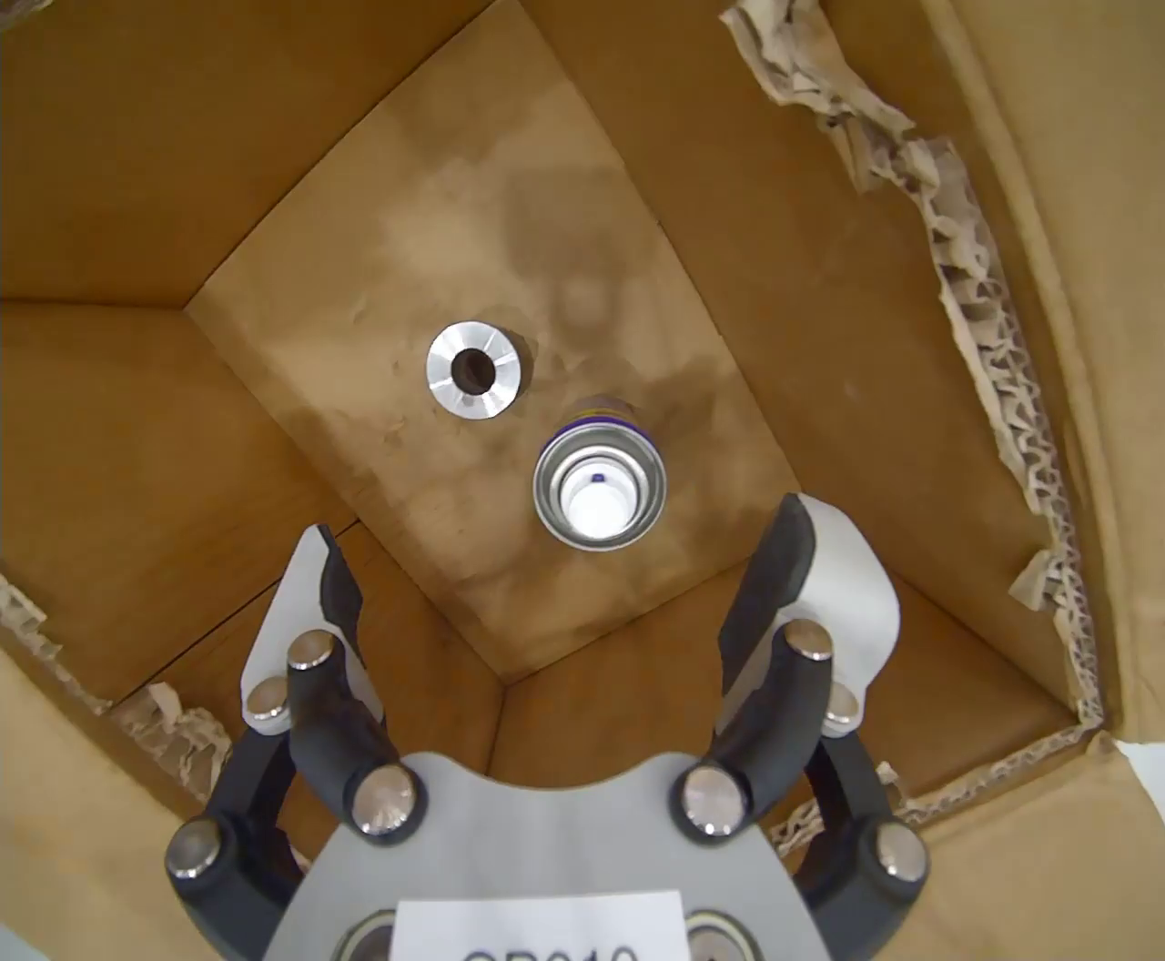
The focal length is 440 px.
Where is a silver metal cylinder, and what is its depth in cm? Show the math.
Pixel: (471, 365)
Opposite edges: (474, 320), (474, 419)
Size in the image = 419 − 320 = 99 px
Real size ≈ 3.9 cm
Depth = focal length × real size / size in the image = 440 × 3.9 / 99 = 17.3 cm
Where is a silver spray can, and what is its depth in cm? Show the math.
Pixel: (601, 479)
Opposite edges: (557, 536), (643, 431)
Size in the image = √((643 − 557)² + (536 − 431)²) = 136 px
Real size ≈ 4.4 cm
Depth = focal length × real size / size in the image = 440 × 4.4 / 136 = 14.2 cm
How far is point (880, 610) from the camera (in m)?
0.081
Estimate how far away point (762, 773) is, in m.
0.063
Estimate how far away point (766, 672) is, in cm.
7.5
